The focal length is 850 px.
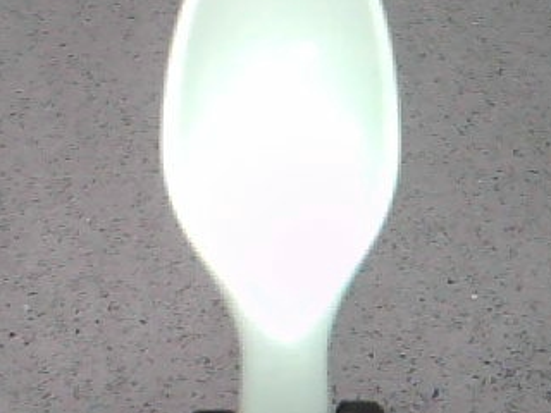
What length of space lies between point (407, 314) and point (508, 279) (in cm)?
6.5

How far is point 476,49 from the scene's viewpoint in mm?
580

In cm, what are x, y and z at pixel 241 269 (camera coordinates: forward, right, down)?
(11.6, -0.5, 0.9)

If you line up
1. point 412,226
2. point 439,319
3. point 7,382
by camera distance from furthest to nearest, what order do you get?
point 412,226, point 439,319, point 7,382

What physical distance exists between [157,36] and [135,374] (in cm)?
24.0

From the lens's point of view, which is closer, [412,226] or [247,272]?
[247,272]

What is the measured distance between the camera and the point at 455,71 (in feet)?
1.852

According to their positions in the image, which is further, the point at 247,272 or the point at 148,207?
the point at 148,207

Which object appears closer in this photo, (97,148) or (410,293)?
(410,293)

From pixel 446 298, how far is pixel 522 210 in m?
0.082

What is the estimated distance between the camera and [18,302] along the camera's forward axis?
42.7 centimetres

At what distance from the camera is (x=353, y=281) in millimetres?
456

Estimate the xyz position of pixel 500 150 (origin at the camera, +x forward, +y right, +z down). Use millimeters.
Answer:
(525, 139, -34)

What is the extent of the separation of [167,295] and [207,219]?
1.073ft

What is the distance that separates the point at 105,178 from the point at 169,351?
0.379ft

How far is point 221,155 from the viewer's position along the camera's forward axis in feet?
0.394

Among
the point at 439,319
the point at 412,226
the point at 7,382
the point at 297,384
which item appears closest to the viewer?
the point at 297,384

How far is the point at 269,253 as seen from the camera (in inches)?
4.62

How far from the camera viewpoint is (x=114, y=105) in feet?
1.687

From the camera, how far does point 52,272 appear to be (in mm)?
439

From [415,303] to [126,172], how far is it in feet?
0.584

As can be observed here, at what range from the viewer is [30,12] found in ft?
1.816

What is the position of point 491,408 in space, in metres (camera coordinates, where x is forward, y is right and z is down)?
(0.419, 0.108, 0.101)
